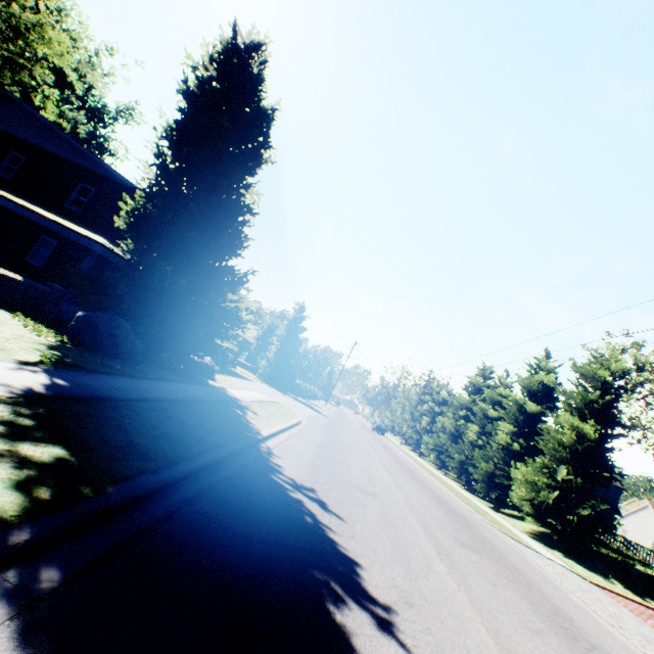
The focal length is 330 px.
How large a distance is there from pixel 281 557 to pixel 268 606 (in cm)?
85

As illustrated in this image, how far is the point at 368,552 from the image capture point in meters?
4.86

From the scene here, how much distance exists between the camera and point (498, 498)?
2155cm

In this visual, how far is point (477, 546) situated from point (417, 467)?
1699cm

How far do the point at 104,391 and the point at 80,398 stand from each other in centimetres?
86

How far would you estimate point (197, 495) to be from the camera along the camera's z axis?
13.3 ft

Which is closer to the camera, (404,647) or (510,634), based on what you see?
(404,647)

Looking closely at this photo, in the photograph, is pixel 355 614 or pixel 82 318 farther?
pixel 82 318

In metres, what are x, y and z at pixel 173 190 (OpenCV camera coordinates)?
(-6.03, -5.35, 12.81)

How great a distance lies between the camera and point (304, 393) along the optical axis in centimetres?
4234

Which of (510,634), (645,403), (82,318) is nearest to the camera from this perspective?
(510,634)

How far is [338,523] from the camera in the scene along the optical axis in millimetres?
5410

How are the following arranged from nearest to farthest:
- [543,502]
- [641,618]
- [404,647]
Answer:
[404,647]
[641,618]
[543,502]

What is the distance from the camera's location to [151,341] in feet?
36.3

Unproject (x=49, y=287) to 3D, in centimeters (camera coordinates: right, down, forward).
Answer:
(-899, -128, 1060)

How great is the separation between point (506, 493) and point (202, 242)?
24866 millimetres

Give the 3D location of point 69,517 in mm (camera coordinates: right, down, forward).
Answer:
(-1951, 1447, 2482)

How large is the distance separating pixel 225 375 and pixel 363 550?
17.4 m

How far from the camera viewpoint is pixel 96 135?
5428cm

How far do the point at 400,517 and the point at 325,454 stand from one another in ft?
12.5

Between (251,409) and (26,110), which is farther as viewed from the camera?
(26,110)

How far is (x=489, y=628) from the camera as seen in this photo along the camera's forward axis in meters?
4.35

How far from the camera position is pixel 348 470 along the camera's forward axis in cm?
1027
